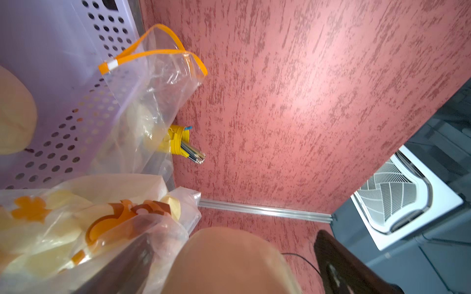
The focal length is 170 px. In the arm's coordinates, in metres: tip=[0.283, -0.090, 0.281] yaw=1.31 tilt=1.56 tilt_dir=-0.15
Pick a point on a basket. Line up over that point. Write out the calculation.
Basket: pixel (51, 64)
Going straight down, the gripper lands at: (217, 237)
Error right in the picture: about 0.068 m, after correcting for the viewing angle (in raw pixels, the point is left of the landing spot)
Error up in the picture: about -0.181 m, after correcting for the viewing angle (in raw pixels, the point is above the landing spot)
Picture right, in the arm's axes = (cos(yaw), sin(yaw)) = (cos(1.31), sin(1.31)) = (0.258, 0.966)
Picture up, in the arm's axes = (-sin(yaw), cos(yaw)) = (-0.966, 0.258)
Move = error right * picture right + error up * picture up = 0.068 * (0.258, 0.966) + (-0.181) * (-0.966, 0.258) = (0.192, 0.019) m
Goal = tip + move = (0.283, -0.090) + (0.192, 0.019) = (0.475, -0.071) m
Length of the move = sqrt(0.192^2 + 0.019^2) = 0.193 m
Lined up before moving (within 0.02 m)? 0.193 >= 0.02, so no
